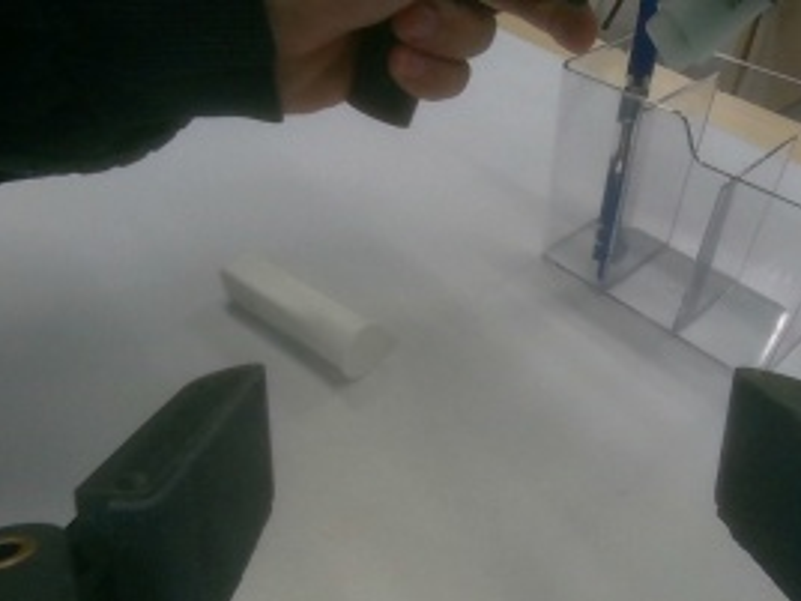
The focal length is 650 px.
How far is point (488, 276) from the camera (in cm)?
33.6
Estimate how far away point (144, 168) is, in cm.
41.2
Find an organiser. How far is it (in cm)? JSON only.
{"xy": [763, 156], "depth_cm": 25.9}
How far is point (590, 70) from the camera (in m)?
0.286
